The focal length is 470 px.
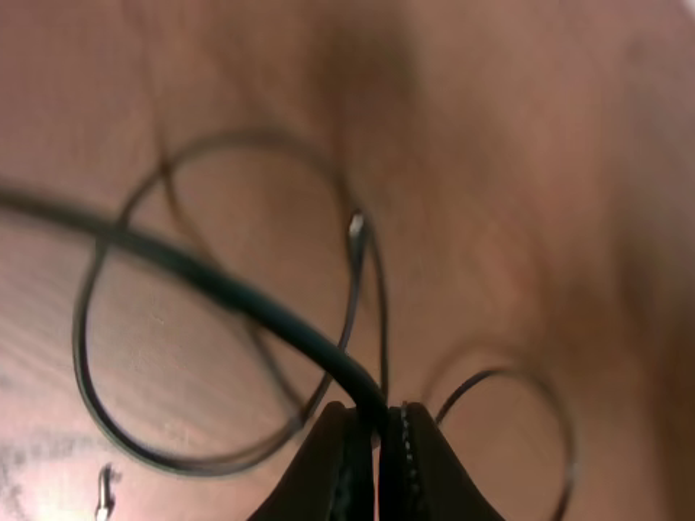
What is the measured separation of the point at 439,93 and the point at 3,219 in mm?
255

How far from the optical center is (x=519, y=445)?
33.6cm

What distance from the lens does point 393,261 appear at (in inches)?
11.80

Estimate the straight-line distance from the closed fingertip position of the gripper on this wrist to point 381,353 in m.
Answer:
0.20

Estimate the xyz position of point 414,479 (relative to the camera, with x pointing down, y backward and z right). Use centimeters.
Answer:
(3.1, -6.6, 1.0)

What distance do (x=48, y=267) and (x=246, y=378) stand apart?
0.11m

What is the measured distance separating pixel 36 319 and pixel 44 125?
0.09 m

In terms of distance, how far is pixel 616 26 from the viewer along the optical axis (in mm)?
368

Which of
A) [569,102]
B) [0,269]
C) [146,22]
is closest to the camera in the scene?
[0,269]

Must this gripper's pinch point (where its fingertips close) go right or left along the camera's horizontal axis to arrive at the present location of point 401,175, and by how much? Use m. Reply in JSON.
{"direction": "right", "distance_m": 0.030}

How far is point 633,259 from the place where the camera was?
0.38 metres

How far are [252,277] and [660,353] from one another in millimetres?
355

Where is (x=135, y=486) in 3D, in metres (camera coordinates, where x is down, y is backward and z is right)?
(0.118, -0.249, -0.110)

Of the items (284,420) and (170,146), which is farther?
(284,420)

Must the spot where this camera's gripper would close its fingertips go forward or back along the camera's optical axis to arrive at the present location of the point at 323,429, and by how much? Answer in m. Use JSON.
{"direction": "back", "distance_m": 0.017}

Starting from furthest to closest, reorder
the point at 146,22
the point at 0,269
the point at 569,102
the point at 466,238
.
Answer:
the point at 569,102
the point at 466,238
the point at 146,22
the point at 0,269

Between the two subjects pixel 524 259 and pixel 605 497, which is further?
pixel 605 497

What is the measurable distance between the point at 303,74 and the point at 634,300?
0.32 meters

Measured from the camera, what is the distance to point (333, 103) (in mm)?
286

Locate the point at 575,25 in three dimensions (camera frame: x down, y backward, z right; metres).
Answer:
(-0.183, -0.353, 0.177)

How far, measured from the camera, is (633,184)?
0.38m

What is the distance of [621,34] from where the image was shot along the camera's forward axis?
14.61 inches

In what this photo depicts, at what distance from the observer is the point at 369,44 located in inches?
11.54

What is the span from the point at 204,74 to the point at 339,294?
14.4cm

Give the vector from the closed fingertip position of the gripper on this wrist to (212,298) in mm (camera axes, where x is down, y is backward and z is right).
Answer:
(-13, -166, -78)

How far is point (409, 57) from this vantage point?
0.30m

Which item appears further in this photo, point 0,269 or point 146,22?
point 146,22
